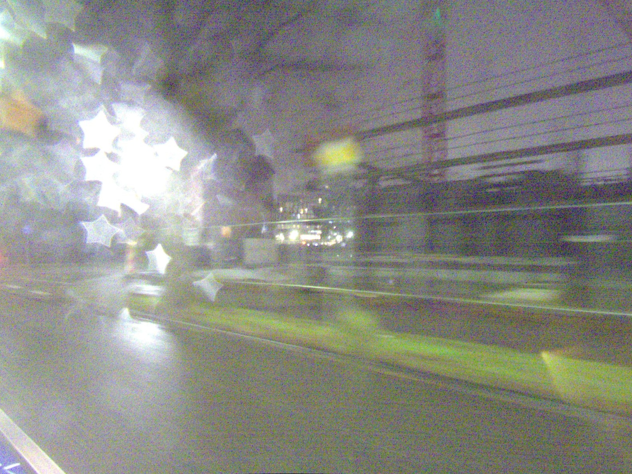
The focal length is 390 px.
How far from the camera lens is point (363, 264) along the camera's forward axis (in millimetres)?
20628

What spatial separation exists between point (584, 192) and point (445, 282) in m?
6.15

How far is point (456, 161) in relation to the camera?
55.2ft

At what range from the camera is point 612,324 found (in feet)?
21.8

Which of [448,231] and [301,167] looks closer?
[448,231]

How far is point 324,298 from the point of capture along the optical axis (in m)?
10.0

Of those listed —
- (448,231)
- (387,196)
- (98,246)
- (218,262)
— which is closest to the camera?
(218,262)

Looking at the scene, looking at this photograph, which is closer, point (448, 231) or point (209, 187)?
point (448, 231)

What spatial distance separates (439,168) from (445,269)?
4406 mm

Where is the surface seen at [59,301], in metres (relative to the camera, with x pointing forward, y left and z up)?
(10.81, 7.30, -1.78)

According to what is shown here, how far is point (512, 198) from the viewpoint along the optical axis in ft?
55.0

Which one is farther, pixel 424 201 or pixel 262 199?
pixel 262 199

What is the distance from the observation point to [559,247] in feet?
51.6

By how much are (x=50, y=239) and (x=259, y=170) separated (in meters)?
20.0

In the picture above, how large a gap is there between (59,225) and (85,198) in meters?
2.94

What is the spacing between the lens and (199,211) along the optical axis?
116 feet

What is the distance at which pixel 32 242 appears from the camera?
30.6 m

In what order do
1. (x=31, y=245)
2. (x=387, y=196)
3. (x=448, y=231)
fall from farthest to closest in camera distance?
(x=31, y=245) → (x=387, y=196) → (x=448, y=231)

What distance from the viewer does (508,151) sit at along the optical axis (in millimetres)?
15555

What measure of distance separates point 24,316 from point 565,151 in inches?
674

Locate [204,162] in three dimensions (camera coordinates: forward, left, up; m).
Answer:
(35.55, 10.24, 6.64)

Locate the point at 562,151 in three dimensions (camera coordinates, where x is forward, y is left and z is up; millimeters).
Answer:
(14701, -8804, 2967)

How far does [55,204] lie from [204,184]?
43.0 ft
